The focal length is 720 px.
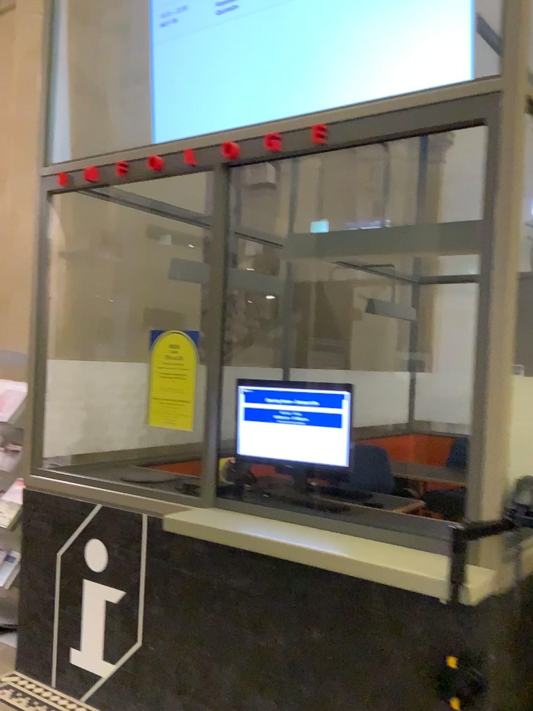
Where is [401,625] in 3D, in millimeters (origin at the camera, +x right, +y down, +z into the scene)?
(447, 896, 2358)

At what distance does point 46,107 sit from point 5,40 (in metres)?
1.57

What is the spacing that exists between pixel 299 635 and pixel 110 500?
1.07 metres

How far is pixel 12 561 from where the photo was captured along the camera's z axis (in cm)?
433

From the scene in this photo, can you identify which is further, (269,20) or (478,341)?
(269,20)

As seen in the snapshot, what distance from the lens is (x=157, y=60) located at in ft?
12.3

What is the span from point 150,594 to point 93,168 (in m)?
1.95

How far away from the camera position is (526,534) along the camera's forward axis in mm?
2355

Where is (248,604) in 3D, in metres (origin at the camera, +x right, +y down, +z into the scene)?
(-0.07, 0.96, 2.74)

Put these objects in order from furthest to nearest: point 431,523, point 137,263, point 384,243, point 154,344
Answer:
point 137,263
point 154,344
point 384,243
point 431,523

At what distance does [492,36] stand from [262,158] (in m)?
0.95

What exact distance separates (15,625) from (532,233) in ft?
10.2

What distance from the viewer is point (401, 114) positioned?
2.43 m

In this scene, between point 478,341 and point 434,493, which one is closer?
point 478,341

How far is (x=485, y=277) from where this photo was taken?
2.21 meters

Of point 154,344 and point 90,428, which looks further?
point 90,428

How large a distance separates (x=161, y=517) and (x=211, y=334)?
0.75m

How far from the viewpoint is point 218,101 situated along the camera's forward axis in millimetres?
3529

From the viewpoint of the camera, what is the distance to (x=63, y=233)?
155 inches

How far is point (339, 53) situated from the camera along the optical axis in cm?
309

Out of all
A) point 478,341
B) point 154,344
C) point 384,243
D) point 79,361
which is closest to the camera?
point 478,341

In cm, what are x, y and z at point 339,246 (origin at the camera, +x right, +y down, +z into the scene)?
(31, -45, 298)

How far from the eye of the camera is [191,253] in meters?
4.56
